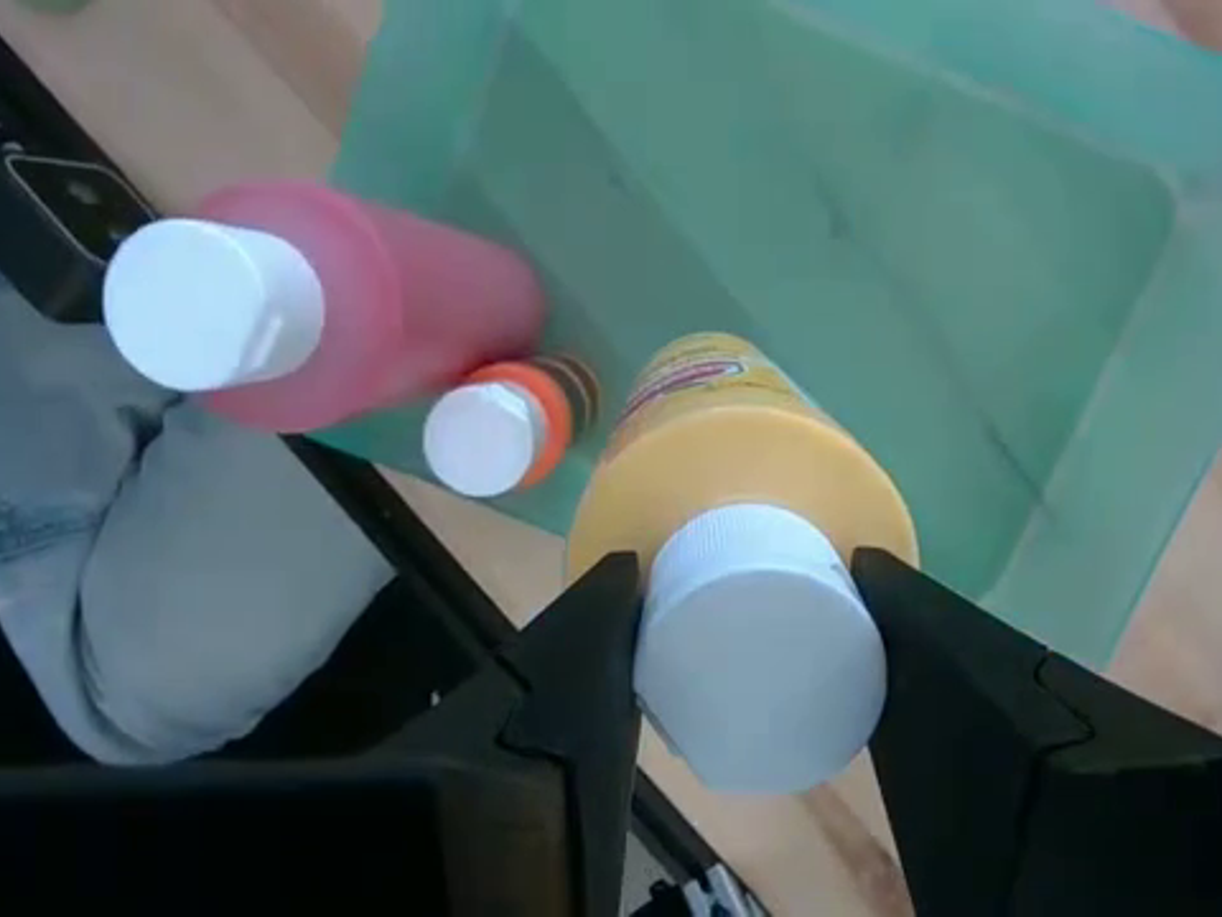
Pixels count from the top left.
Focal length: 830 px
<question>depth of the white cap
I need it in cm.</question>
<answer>roughly 8.6 cm</answer>
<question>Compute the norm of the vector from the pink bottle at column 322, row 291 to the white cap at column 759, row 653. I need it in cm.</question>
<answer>roughly 10.8 cm</answer>
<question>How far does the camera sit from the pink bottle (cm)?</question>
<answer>roughly 14.8 cm</answer>
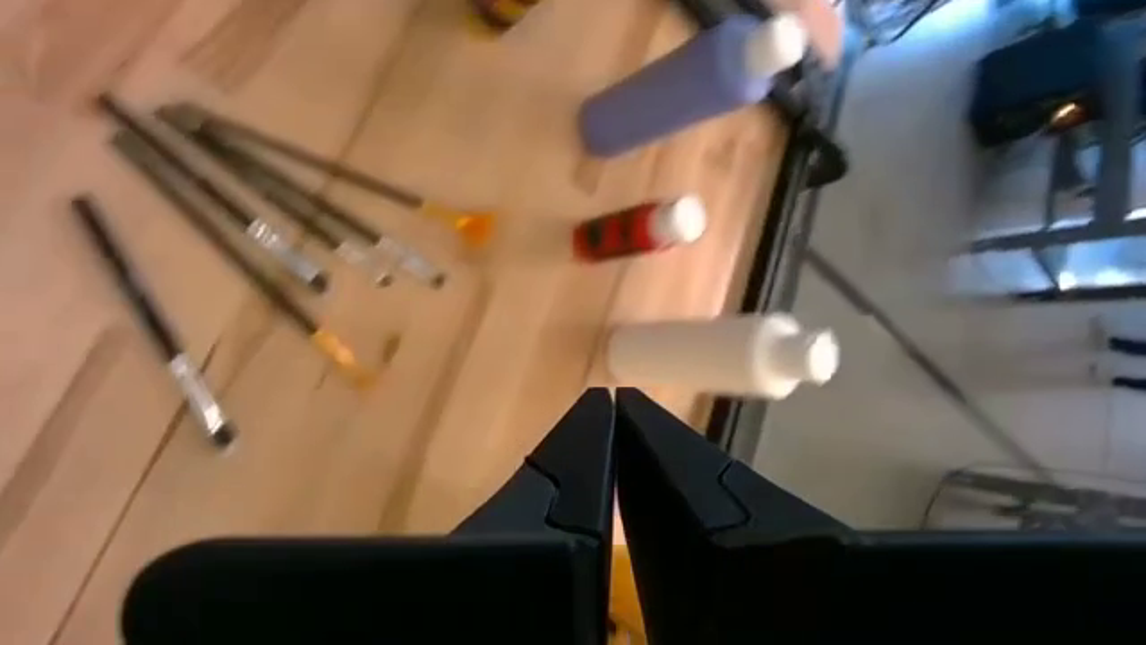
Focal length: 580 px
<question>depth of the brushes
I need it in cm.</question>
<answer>roughly 31.0 cm</answer>
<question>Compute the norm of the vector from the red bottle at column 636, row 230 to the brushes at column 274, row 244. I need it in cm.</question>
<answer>roughly 21.0 cm</answer>
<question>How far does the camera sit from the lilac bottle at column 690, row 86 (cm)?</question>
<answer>roughly 34.8 cm</answer>
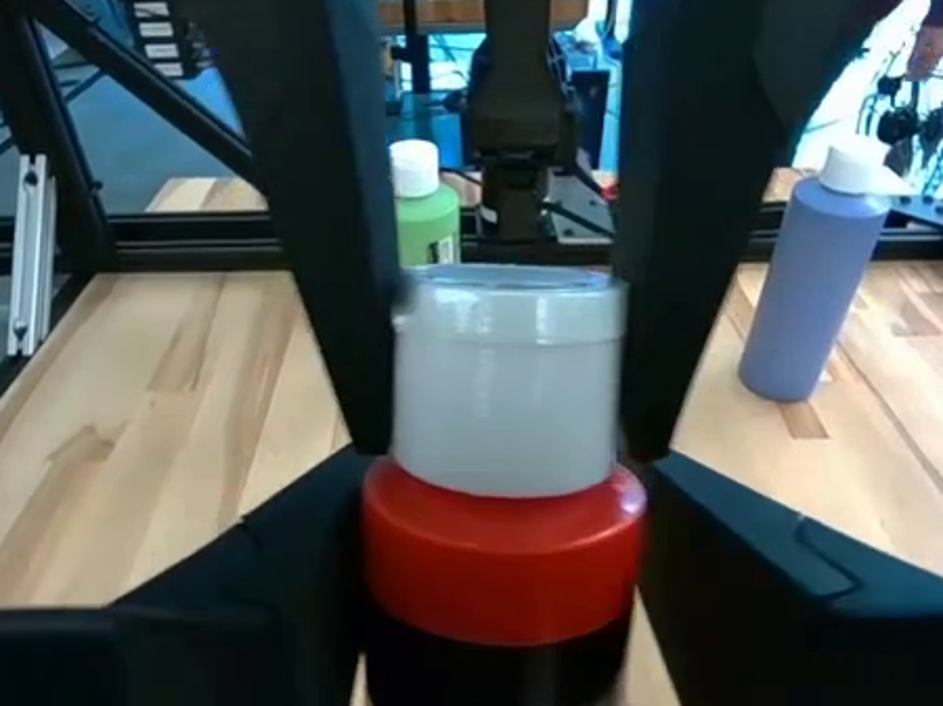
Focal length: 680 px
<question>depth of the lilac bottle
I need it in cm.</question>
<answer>roughly 38.4 cm</answer>
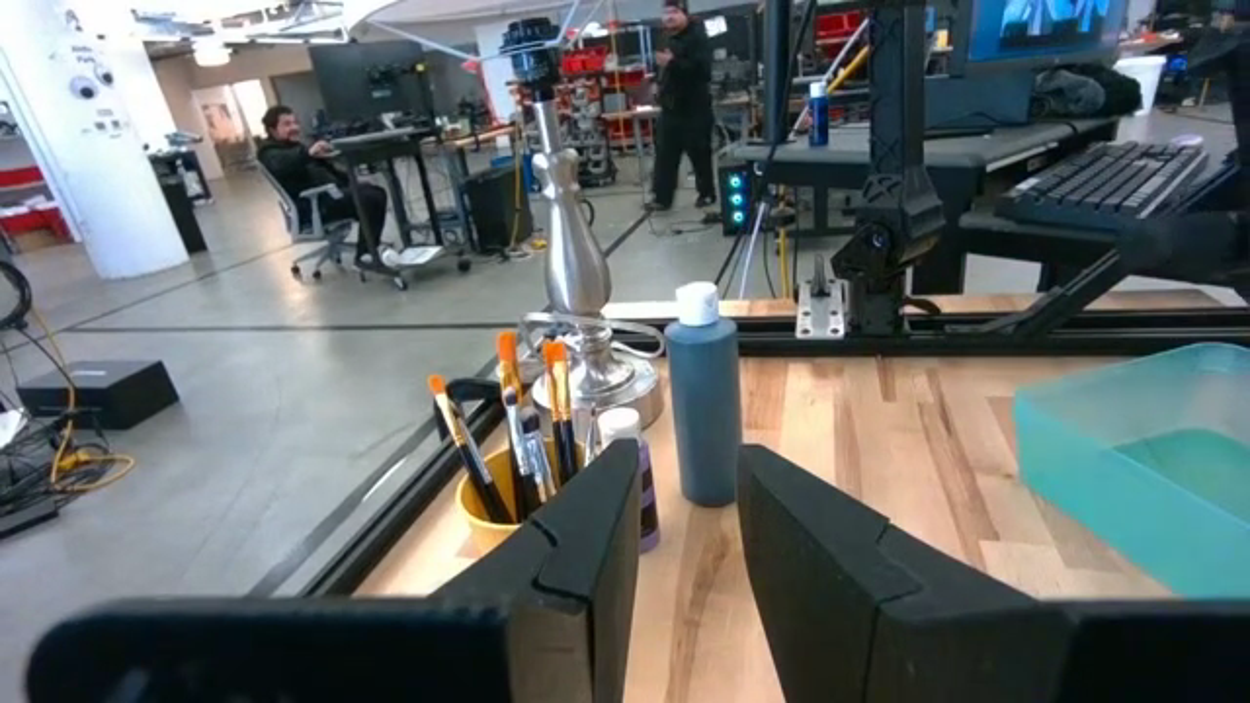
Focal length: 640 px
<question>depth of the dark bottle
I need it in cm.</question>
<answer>roughly 43.2 cm</answer>
